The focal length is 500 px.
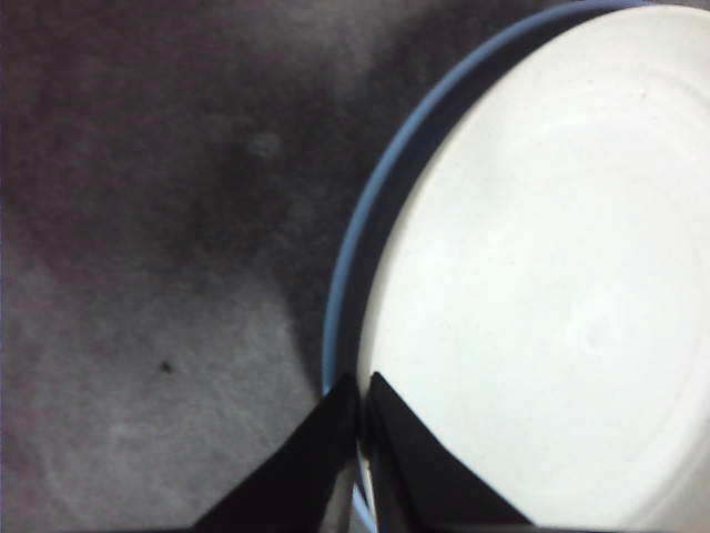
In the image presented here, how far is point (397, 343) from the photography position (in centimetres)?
14.6

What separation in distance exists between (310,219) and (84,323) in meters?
0.067

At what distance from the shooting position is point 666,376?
0.211 metres

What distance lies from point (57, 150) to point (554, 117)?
0.134 metres

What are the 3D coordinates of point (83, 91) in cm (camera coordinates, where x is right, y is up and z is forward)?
(-6.8, 4.3, 12.4)

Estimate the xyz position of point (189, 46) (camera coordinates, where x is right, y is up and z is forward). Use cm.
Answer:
(-4.5, 5.7, 13.0)

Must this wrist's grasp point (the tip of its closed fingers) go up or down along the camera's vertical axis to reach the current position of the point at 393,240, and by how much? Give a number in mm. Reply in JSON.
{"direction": "up", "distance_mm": 37}

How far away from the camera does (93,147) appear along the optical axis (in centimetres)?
12.7

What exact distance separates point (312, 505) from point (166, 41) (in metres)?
0.115

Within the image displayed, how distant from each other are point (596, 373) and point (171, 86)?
17.5 centimetres

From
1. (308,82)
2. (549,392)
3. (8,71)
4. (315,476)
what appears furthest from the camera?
(549,392)

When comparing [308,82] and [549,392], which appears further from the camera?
[549,392]

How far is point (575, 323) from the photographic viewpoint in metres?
0.183

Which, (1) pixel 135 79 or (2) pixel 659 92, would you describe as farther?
(2) pixel 659 92

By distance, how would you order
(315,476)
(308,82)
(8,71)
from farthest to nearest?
1. (308,82)
2. (8,71)
3. (315,476)

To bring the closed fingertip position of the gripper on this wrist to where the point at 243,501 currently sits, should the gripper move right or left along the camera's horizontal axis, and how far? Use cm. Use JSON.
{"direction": "left", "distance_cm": 1.8}

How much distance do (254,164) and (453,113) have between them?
58mm

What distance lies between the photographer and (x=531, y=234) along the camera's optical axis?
166mm

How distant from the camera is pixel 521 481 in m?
0.186

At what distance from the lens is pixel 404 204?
5.32 inches

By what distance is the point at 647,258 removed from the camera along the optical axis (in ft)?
0.623

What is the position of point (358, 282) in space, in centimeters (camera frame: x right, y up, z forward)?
(-0.1, -0.5, 15.2)

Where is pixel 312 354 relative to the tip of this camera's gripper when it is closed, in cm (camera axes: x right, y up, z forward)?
(-1.7, 0.2, 3.6)

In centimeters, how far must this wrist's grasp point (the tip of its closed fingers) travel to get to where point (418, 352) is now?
3.3

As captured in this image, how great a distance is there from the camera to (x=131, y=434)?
0.144m

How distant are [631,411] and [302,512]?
0.182 meters

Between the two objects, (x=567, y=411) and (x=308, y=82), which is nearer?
(x=308, y=82)
